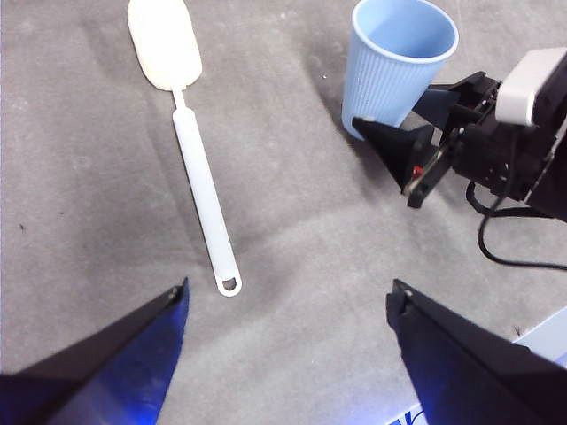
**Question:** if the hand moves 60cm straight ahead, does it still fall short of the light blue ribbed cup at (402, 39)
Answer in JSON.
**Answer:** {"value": false}

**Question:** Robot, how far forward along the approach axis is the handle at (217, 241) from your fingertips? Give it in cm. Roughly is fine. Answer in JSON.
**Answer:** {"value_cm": 18}

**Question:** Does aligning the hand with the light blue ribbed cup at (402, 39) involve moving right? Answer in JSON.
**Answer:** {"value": true}

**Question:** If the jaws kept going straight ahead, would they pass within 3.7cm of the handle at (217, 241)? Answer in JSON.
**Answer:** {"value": false}

